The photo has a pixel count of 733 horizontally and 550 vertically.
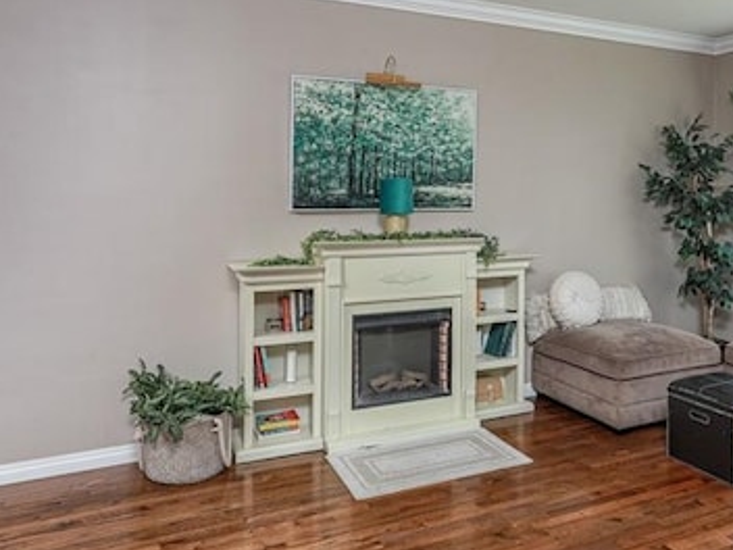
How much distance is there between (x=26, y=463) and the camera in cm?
345

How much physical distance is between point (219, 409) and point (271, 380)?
39cm

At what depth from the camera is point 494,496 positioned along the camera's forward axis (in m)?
2.99

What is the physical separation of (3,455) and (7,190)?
127cm

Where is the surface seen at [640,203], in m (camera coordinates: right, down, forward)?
(2.08, -0.54, 4.68)

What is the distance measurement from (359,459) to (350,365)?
0.50 metres

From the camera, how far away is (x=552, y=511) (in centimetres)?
282

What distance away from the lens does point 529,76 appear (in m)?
4.24

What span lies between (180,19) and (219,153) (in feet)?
2.33

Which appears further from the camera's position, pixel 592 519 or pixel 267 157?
pixel 267 157

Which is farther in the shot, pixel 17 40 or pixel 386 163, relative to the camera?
pixel 386 163

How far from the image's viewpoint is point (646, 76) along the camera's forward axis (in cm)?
458

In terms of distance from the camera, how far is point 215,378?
3.65 meters

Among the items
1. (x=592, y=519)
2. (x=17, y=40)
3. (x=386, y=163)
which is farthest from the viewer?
(x=386, y=163)

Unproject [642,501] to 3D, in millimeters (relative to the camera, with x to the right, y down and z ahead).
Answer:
(1256, 1024, 2867)

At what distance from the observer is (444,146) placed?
13.2 feet

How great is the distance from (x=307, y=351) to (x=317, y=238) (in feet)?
2.16

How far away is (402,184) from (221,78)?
1134 mm

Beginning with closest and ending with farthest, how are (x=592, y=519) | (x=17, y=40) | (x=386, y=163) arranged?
(x=592, y=519) < (x=17, y=40) < (x=386, y=163)

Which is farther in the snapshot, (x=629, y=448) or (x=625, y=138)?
(x=625, y=138)

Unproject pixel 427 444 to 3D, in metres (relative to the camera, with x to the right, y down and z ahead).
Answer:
(0.35, 0.93, 3.63)

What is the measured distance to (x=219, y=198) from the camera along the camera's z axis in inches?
144

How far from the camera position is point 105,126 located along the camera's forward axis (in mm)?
3426
